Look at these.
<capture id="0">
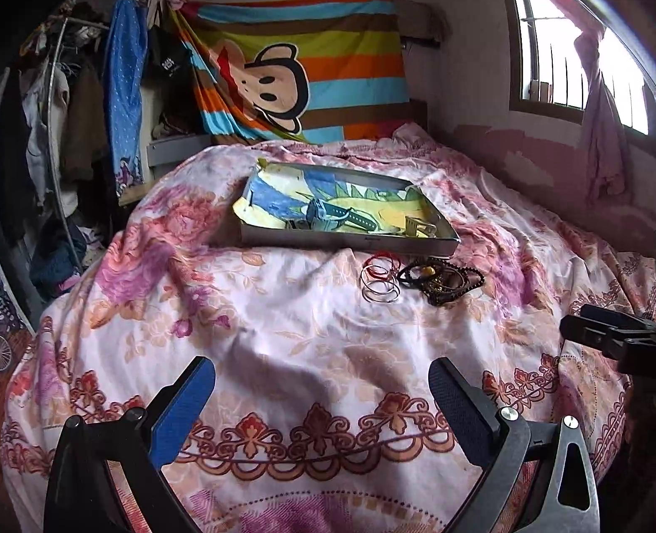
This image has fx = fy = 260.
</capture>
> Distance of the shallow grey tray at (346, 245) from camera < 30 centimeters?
No
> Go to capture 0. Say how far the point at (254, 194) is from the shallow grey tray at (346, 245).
19.3 centimeters
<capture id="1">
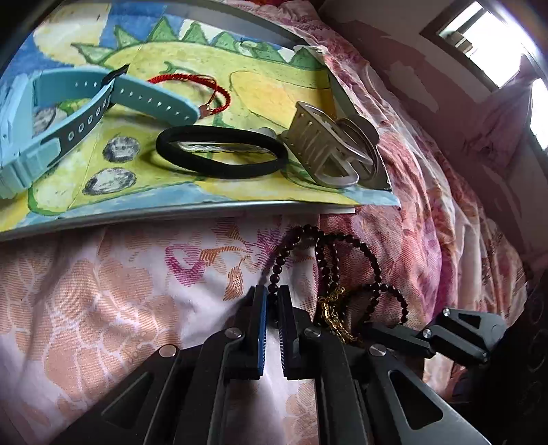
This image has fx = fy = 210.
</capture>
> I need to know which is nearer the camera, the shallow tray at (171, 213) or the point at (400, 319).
The shallow tray at (171, 213)
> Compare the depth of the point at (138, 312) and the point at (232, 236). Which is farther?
The point at (232, 236)
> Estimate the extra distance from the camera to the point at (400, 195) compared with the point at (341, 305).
5.0 centimeters
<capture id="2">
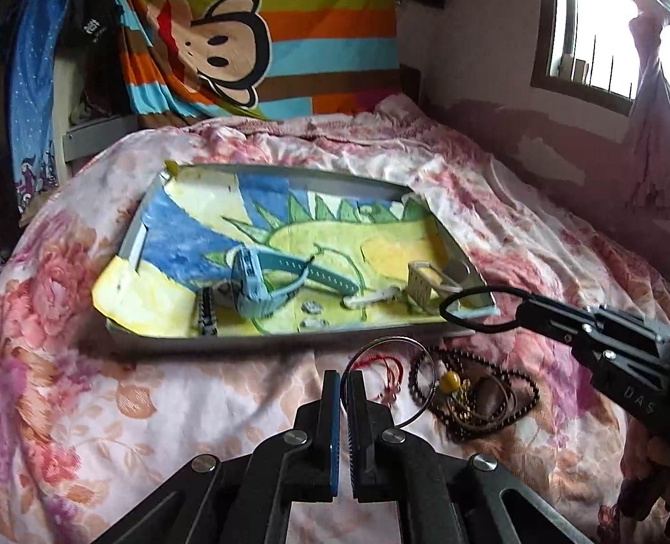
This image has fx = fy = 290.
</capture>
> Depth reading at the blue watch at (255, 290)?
20.5 centimeters
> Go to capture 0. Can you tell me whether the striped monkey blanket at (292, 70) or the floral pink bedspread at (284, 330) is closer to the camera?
The floral pink bedspread
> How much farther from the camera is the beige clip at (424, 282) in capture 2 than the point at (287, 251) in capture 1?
14.3 centimeters
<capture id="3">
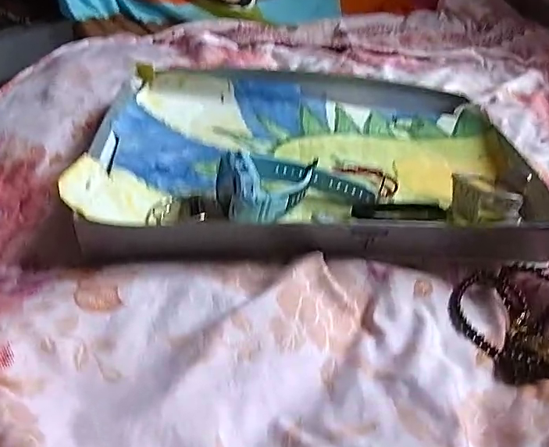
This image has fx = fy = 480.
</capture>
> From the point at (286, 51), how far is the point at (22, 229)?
87.6 centimeters
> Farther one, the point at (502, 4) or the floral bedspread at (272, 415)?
The point at (502, 4)
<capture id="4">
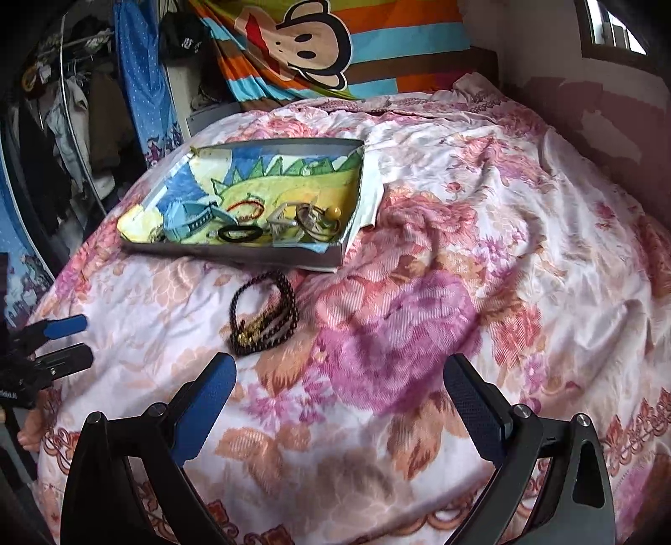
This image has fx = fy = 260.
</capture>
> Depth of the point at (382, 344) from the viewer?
18.0 centimeters
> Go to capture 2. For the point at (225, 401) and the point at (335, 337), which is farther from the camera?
The point at (335, 337)
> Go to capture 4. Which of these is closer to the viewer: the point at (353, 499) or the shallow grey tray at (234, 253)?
The point at (353, 499)
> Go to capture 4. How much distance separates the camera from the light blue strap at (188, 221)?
28.7 centimeters
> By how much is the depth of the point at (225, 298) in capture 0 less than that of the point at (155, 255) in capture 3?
5.7 centimeters
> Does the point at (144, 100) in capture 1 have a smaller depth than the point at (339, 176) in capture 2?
Yes
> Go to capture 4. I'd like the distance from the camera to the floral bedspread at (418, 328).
18.0 centimeters
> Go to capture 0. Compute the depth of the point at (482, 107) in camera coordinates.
116.4 centimeters
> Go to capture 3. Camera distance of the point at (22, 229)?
33.3 centimeters
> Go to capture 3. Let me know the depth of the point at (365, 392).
21.6 centimeters
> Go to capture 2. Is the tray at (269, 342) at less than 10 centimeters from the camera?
No
